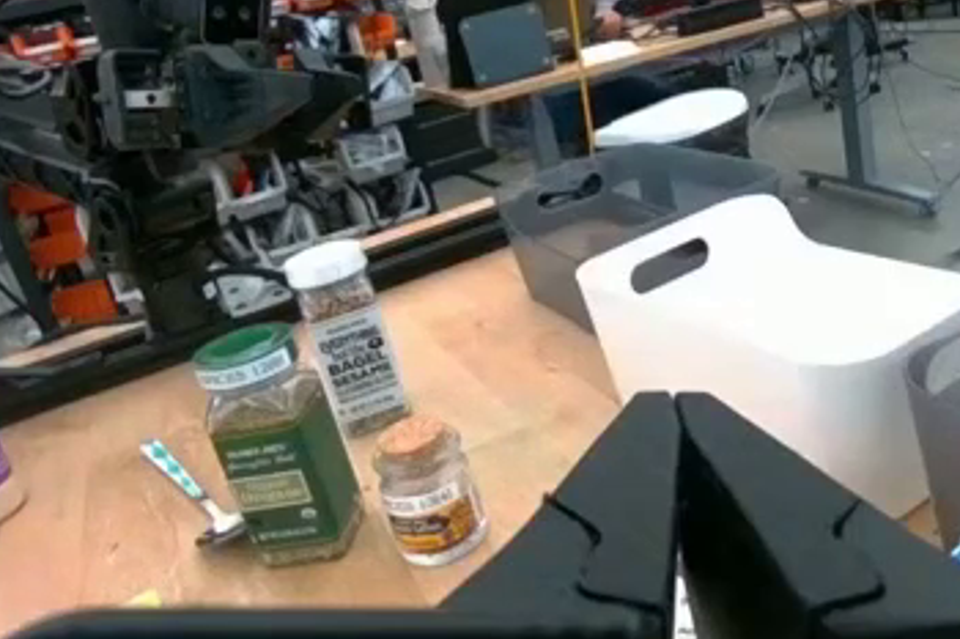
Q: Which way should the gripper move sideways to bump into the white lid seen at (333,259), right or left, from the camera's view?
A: left
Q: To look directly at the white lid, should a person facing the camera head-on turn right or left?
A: right
